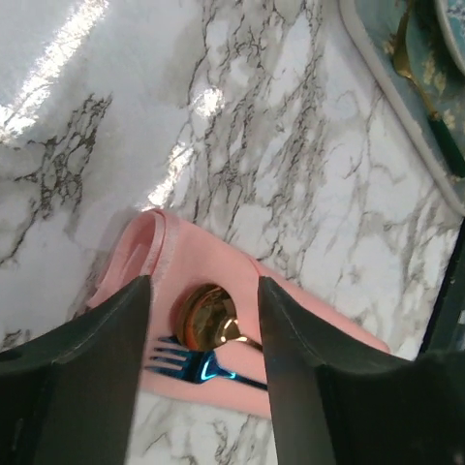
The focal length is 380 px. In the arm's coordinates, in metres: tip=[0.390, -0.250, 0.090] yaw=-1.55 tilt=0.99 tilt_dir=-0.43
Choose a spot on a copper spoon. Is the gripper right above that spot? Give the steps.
Copper spoon: at (206, 325)
Going straight down, the gripper lands at: (156, 274)
Error right in the picture ≈ 0.032 m
Error up in the picture ≈ -0.031 m
Picture right, in the arm's axes = (cos(yaw), sin(yaw)) = (cos(-1.55), sin(-1.55)) = (0.021, -1.000)
Picture up, in the arm's axes = (-sin(yaw), cos(yaw)) = (1.000, 0.021)
Move = error right × picture right + error up × picture up = 0.032 × (0.021, -1.000) + (-0.031) × (1.000, 0.021) = (-0.030, -0.033) m
Target = tip + move = (0.390, -0.250) + (-0.030, -0.033) = (0.360, -0.283) m
Distance to move = √((-0.030)² + (-0.033)²) = 0.045 m
Lined up (within 0.02 m)? 0.045 ≥ 0.02, so no
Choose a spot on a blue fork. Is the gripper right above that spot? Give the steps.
Blue fork: at (195, 367)
Going straight down, the gripper lands at: (156, 274)
Error right in the picture ≈ 0.031 m
Error up in the picture ≈ -0.057 m
Picture right, in the arm's axes = (cos(yaw), sin(yaw)) = (cos(-1.55), sin(-1.55)) = (0.021, -1.000)
Picture up, in the arm's axes = (-sin(yaw), cos(yaw)) = (1.000, 0.021)
Move = error right × picture right + error up × picture up = 0.031 × (0.021, -1.000) + (-0.057) × (1.000, 0.021) = (-0.056, -0.032) m
Target = tip + move = (0.390, -0.250) + (-0.056, -0.032) = (0.334, -0.282) m
Distance to move = √((-0.056)² + (-0.032)²) = 0.064 m
Lined up (within 0.02 m)? 0.064 ≥ 0.02, so no
